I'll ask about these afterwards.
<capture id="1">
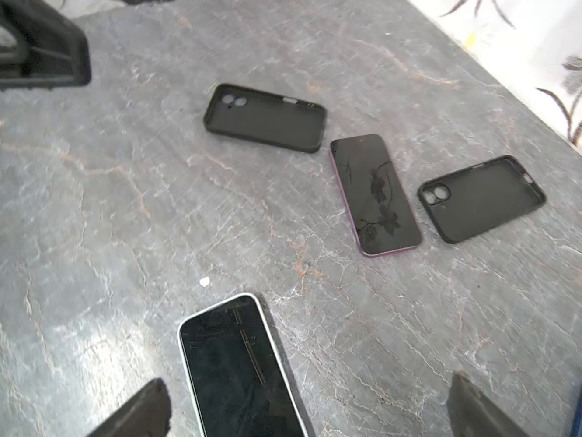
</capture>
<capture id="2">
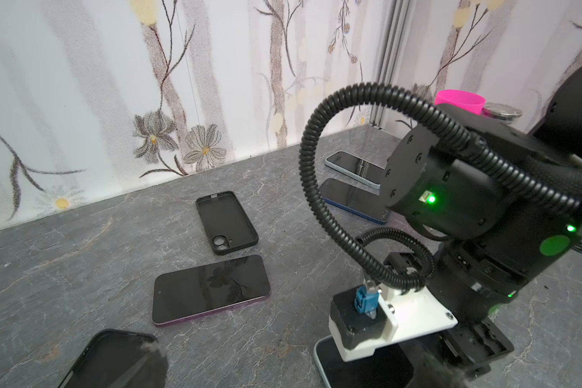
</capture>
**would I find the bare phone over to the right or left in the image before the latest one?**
right

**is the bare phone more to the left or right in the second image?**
left

